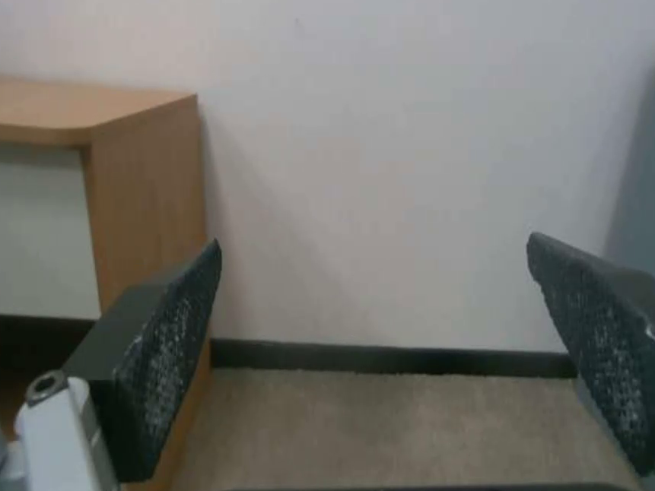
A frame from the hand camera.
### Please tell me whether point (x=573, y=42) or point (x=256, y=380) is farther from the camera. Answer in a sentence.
Point (x=256, y=380) lies farther out.

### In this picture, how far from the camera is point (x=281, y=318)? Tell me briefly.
About 81.8 centimetres.

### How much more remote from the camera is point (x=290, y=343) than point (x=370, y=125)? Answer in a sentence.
That's about 13.7 centimetres.

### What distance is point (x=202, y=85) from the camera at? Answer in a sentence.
I'd say 67.9 centimetres.

